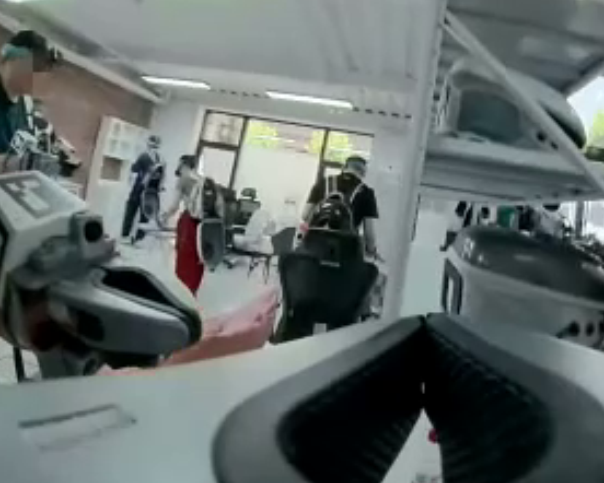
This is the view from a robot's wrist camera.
- point column 335, row 46 depth from viewpoint: 10.9ft
- how much farther point column 263, row 51 is than point column 338, row 36: 2.8ft
- point column 322, row 44 range from camera: 11.0ft
- point column 482, row 75 depth (from camera): 1.9ft
